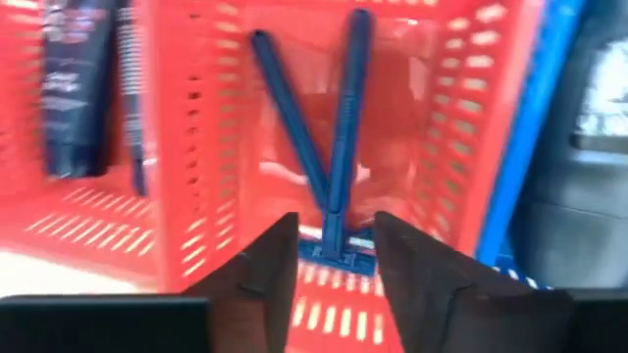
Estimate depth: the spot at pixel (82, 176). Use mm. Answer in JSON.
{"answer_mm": 161}
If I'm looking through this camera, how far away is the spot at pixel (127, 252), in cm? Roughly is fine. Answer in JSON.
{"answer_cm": 15}
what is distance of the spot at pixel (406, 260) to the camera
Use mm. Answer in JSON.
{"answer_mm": 87}
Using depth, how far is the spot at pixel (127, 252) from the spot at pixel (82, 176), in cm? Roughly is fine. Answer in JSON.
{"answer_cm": 5}
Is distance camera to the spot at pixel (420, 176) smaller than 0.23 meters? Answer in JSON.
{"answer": true}
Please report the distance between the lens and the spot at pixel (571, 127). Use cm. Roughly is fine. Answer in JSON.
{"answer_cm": 10}
